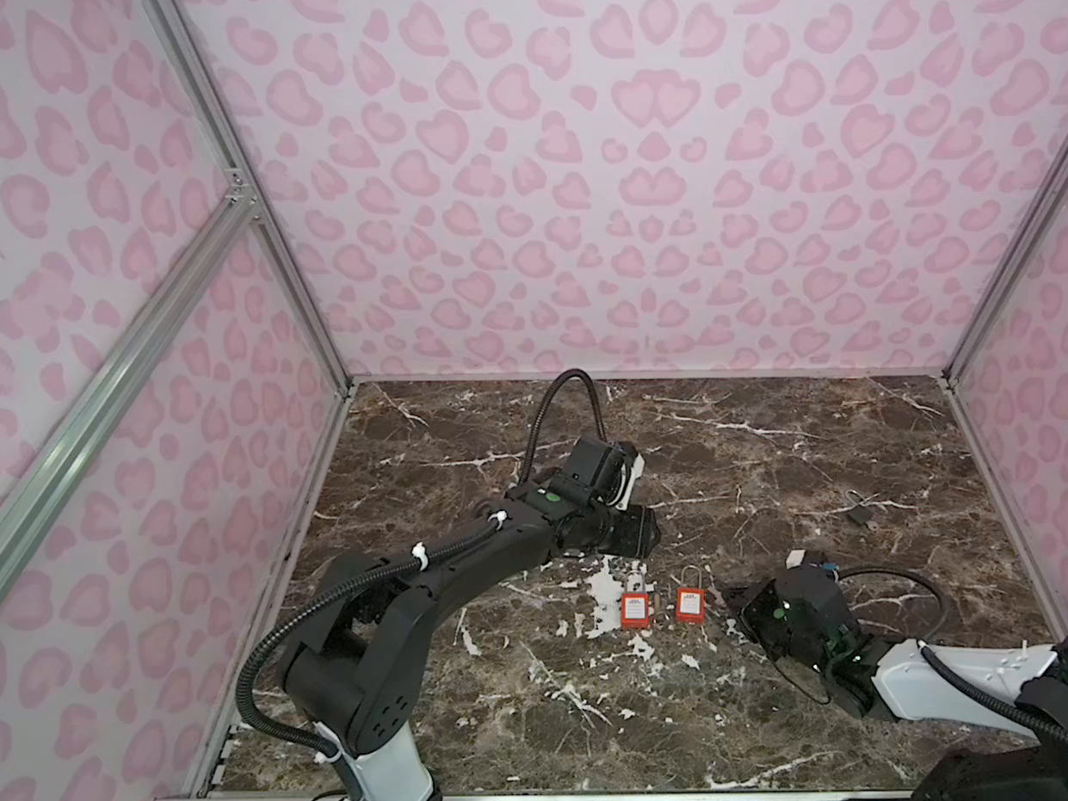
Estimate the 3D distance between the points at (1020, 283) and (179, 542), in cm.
132.0
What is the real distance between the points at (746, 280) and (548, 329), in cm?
36.4
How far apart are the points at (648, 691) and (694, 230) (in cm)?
69.9
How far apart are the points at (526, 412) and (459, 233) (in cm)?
33.1
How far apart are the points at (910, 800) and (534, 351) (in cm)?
90.1
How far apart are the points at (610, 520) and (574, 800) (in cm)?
34.3
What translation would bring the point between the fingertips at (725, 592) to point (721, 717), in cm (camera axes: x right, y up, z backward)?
-1.7, -14.7, 6.6
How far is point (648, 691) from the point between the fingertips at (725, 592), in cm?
17.0
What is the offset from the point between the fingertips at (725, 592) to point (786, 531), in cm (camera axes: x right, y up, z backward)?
11.4, 6.8, -11.1
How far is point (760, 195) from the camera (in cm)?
99.6
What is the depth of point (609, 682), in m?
0.867
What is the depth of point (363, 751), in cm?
47.5
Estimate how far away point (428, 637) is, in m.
0.487
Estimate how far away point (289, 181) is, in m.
0.964
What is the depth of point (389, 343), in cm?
120.8
